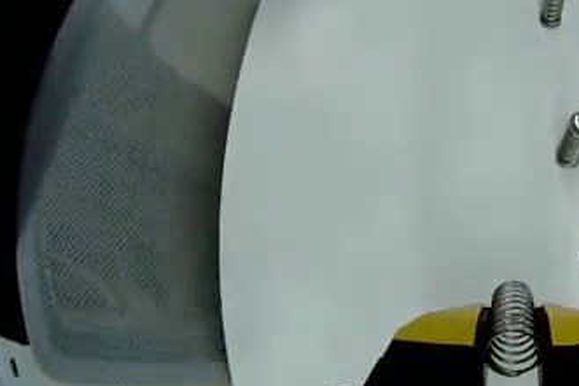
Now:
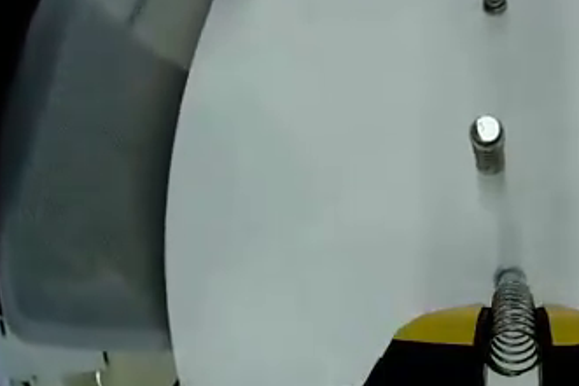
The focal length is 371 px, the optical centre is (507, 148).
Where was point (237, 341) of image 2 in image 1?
[313, 365]
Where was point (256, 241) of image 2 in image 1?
[332, 259]
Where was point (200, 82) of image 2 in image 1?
[244, 103]
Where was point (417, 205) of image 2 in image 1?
[504, 205]
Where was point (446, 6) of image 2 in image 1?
[503, 21]
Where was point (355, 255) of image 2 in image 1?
[447, 260]
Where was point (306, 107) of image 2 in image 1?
[377, 121]
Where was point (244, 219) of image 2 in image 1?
[316, 237]
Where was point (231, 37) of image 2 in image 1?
[279, 58]
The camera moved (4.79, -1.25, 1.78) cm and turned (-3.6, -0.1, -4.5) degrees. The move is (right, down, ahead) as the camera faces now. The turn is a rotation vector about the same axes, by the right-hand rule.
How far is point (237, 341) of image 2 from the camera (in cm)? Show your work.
Same point in image 1: (313, 365)
Lens distortion: too large to triangulate
Estimated depth ~ 17.5 cm
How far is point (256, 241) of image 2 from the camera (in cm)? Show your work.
Same point in image 1: (332, 259)
Lens distortion: too large to triangulate
Estimated depth ~ 19.5 cm
